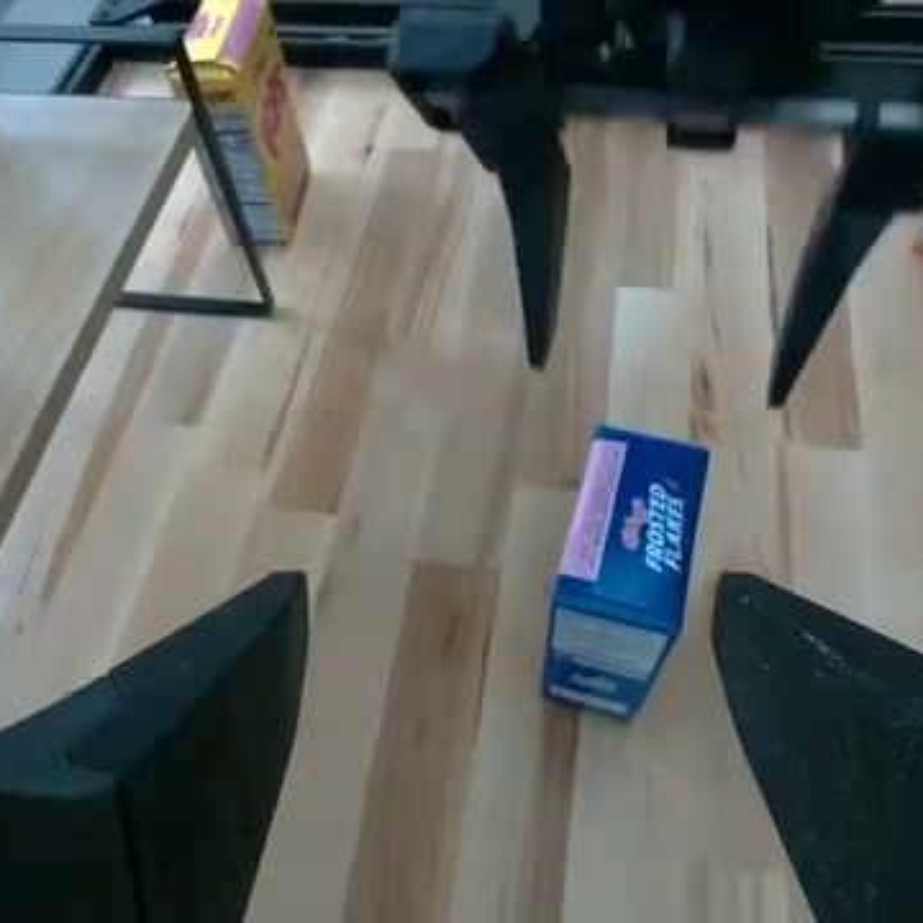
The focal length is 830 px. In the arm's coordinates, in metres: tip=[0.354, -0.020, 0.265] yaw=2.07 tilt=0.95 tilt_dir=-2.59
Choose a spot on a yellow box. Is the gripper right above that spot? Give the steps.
Yellow box: pixel (232, 47)
Going straight down, the gripper lands at: (530, 896)
Gap right in the picture ≈ -0.135 m
Gap up in the picture ≈ 0.391 m
Picture right, in the arm's axes = (cos(yaw), sin(yaw)) = (cos(2.07), sin(2.07)) = (-0.479, 0.878)
Picture up, in the arm's axes = (-sin(yaw), cos(yaw)) = (-0.878, -0.479)
Move = gap right × picture right + gap up × picture up = -0.135 × (-0.479, 0.878) + 0.391 × (-0.878, -0.479) = (-0.279, -0.306) m
Goal = tip + move = (0.354, -0.020) + (-0.279, -0.306) = (0.075, -0.326) m
Length of the move = √((-0.279)² + (-0.306)²) = 0.414 m
Lined up (within 0.02 m)? 0.414 ≥ 0.02, so no
